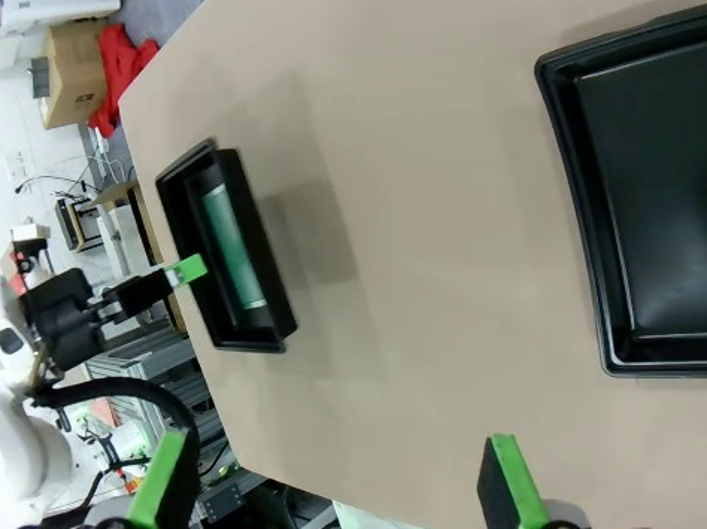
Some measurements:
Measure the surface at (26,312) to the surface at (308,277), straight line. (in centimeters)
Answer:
About 27.7 centimeters.
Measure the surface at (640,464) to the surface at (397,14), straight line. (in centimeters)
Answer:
About 36.5 centimeters.
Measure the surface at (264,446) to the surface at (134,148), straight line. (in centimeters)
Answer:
About 46.4 centimeters.
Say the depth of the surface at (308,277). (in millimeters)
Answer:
About 522 millimeters.
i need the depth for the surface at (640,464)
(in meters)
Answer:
About 0.321 meters.
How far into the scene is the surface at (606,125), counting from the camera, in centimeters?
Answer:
About 28.1 centimeters.
